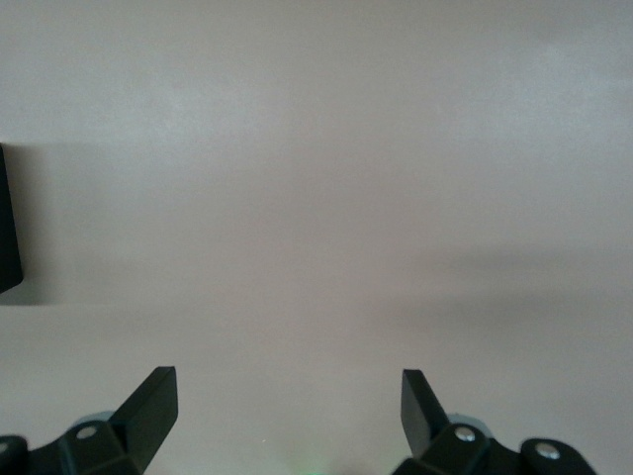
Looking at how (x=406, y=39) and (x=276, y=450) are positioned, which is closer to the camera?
(x=406, y=39)

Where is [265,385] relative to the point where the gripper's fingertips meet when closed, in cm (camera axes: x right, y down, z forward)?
(-7.7, 18.0, 46.1)

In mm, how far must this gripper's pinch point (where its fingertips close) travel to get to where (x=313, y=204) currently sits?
417

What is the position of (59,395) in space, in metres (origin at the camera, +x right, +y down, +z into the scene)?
(-0.438, 0.264, 0.641)

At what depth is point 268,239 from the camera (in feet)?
1.898

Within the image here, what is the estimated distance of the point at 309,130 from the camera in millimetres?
547

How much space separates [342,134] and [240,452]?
552mm

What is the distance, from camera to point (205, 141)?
0.555 meters

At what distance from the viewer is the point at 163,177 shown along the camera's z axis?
0.567 metres

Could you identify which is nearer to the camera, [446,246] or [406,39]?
[406,39]

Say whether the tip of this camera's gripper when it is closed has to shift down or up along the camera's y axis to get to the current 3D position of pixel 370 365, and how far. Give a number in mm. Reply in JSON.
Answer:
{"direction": "down", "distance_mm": 143}

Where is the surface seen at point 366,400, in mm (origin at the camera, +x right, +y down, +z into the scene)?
(77, 263, 623)

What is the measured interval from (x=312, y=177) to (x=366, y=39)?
0.203 m

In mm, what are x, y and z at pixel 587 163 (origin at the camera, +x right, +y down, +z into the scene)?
(384, -107, 541)

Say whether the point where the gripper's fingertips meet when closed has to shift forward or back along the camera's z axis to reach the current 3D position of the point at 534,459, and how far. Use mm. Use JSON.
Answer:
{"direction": "back", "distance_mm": 71}

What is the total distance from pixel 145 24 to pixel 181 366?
51.7 cm

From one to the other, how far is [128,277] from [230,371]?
8.73 inches

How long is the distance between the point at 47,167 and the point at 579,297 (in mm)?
828

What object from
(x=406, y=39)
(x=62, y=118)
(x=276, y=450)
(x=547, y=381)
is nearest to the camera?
(x=406, y=39)

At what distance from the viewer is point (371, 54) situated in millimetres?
525

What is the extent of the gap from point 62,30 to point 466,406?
828 mm

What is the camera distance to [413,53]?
0.523m

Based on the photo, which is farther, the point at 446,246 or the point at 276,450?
the point at 276,450

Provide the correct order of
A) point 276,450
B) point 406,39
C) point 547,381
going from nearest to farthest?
point 406,39 < point 547,381 < point 276,450

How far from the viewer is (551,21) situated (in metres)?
0.509

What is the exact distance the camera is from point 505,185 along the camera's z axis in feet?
1.809

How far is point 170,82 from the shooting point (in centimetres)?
54.1
